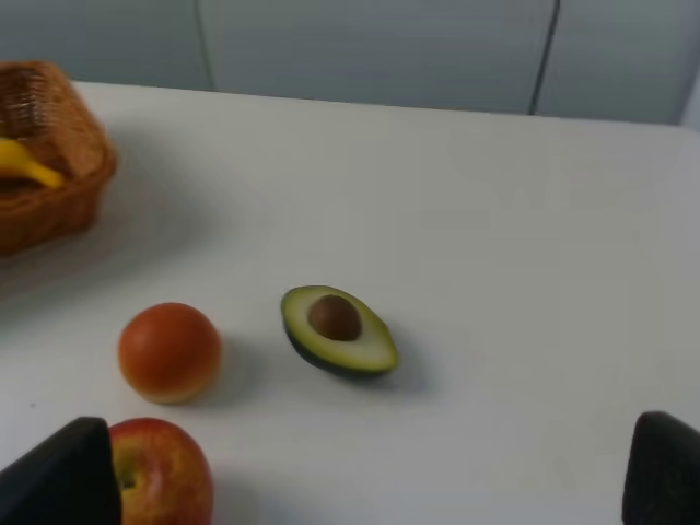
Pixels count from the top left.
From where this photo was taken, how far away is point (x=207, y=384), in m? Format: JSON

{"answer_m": 0.453}

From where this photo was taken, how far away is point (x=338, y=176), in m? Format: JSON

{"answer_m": 0.621}

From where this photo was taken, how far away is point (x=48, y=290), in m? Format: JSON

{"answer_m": 0.522}

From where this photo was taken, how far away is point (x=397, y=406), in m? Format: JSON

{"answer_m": 0.468}

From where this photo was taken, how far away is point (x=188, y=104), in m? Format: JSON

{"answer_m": 0.682}

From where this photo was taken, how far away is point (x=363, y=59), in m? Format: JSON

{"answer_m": 0.776}

